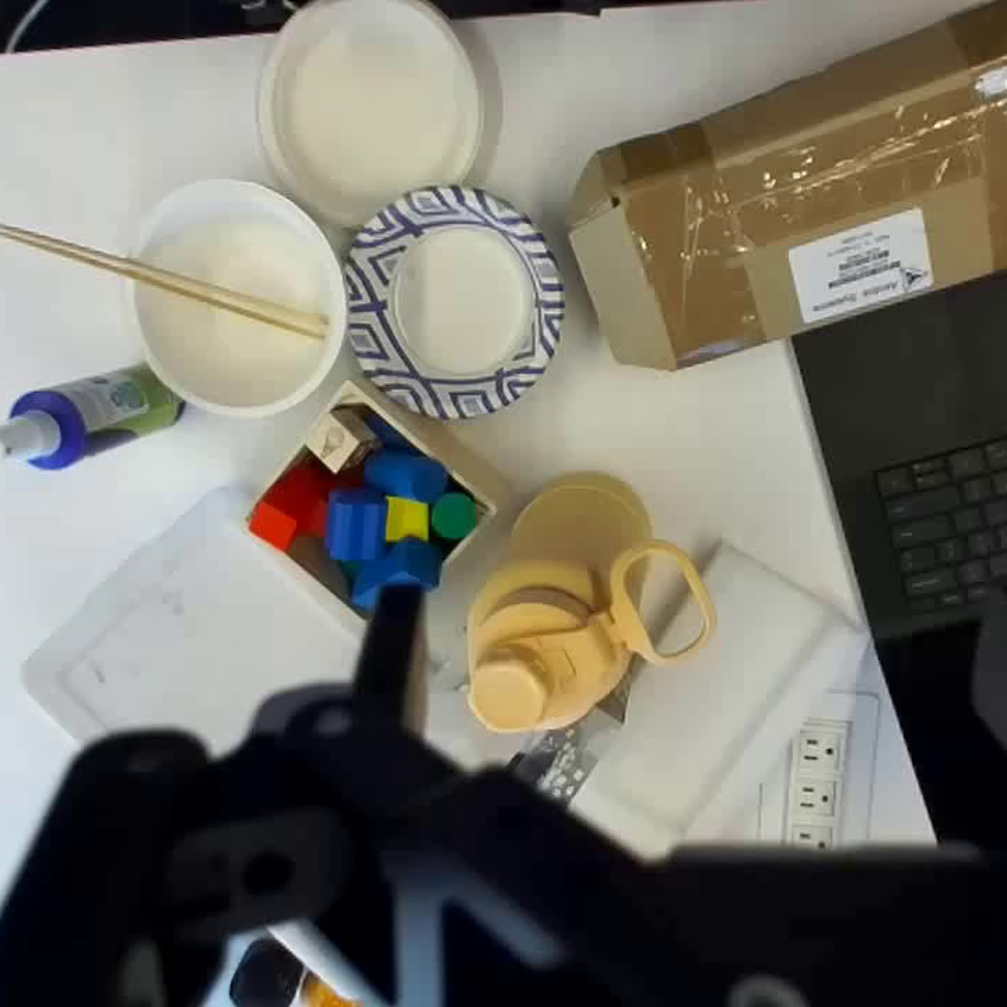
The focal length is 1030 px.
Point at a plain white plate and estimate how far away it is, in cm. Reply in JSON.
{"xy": [369, 105], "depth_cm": 68.1}
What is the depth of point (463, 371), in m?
0.72
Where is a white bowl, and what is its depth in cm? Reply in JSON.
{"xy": [234, 348], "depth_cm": 72.9}
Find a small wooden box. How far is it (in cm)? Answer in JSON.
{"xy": [453, 449], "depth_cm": 72.1}
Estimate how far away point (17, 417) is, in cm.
62.2
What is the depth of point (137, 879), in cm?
9.0
